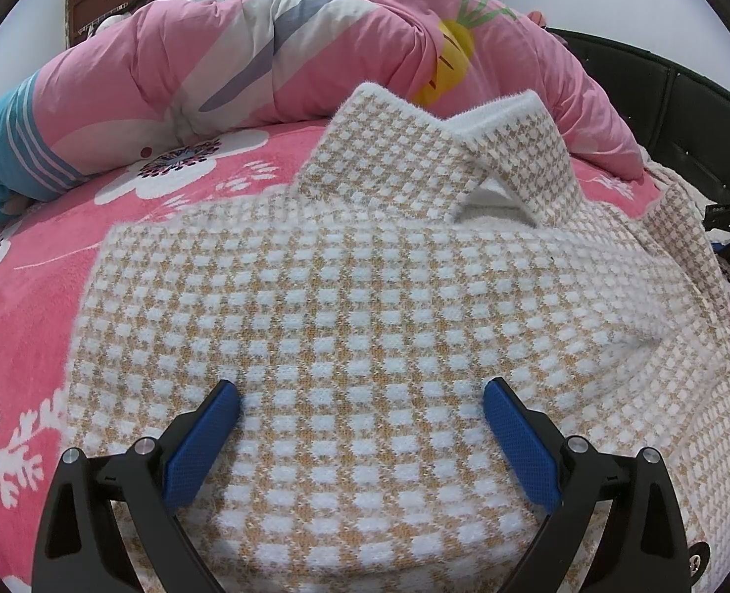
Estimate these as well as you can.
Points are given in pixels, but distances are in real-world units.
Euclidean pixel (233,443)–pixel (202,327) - 5.3 centimeters
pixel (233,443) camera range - 9.8 centimeters
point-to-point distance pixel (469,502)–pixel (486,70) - 50.7 centimeters
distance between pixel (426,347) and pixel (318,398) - 4.8 centimeters
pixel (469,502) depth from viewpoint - 8.4 centimeters
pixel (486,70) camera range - 33.8 centimeters
